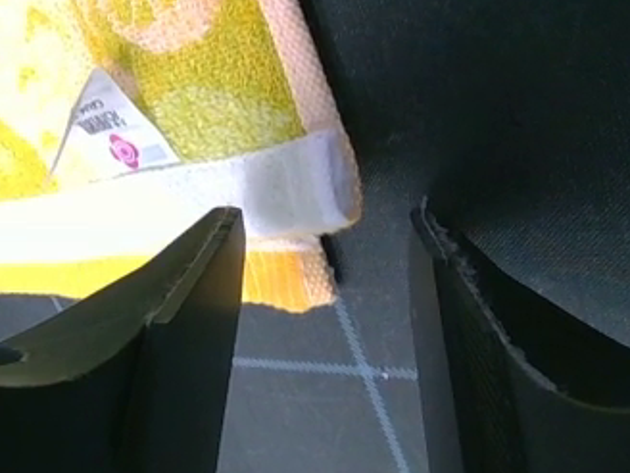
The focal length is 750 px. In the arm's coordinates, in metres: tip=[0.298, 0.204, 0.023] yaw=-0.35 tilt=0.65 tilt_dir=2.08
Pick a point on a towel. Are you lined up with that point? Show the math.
Towel: pixel (16, 47)
Spot straight below the gripper: (336, 222)
Error right in the picture ≈ -0.088 m
Error up in the picture ≈ 0.022 m
Picture right, in the arm's axes = (cos(yaw), sin(yaw)) = (cos(-0.35), sin(-0.35)) = (0.939, -0.343)
Picture up, in the arm's axes = (-sin(yaw), cos(yaw)) = (0.343, 0.939)
Move = error right × picture right + error up × picture up = -0.088 × (0.939, -0.343) + 0.022 × (0.343, 0.939) = (-0.075, 0.051) m
Goal = tip + move = (0.298, 0.204) + (-0.075, 0.051) = (0.223, 0.255) m
Length of the move = √((-0.075)² + 0.051²) = 0.091 m
Lined up (within 0.02 m)? 0.091 ≥ 0.02, so no
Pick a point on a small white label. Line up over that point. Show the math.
Small white label: pixel (110, 129)
Spot straight below the gripper: (336, 222)
Error right in the picture ≈ -0.059 m
Error up in the picture ≈ 0.007 m
Picture right, in the arm's axes = (cos(yaw), sin(yaw)) = (cos(-0.35), sin(-0.35)) = (0.939, -0.343)
Picture up, in the arm's axes = (-sin(yaw), cos(yaw)) = (0.343, 0.939)
Move = error right × picture right + error up × picture up = -0.059 × (0.939, -0.343) + 0.007 × (0.343, 0.939) = (-0.053, 0.027) m
Goal = tip + move = (0.298, 0.204) + (-0.053, 0.027) = (0.245, 0.231) m
Length of the move = √((-0.053)² + 0.027²) = 0.059 m
Lined up already (within 0.02 m)? 0.059 ≥ 0.02, so no
